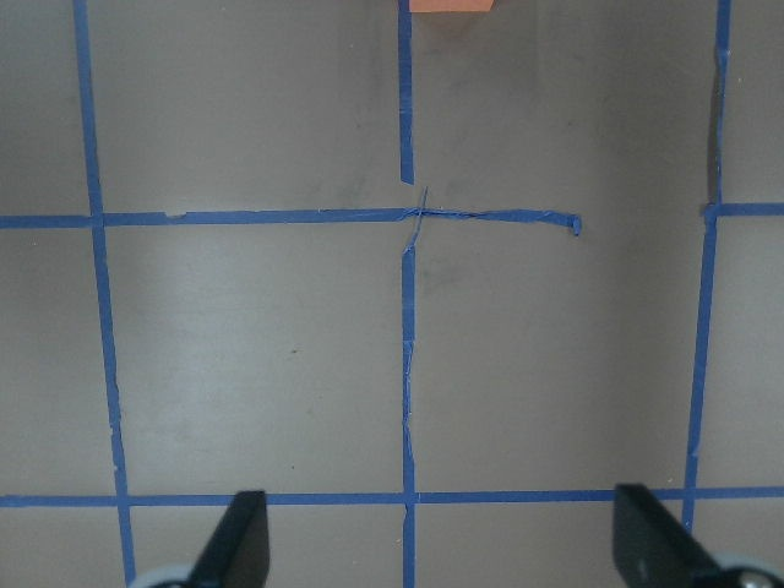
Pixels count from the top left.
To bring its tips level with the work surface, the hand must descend 30 cm.
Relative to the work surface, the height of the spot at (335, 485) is 0 cm.
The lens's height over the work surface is 45 cm.
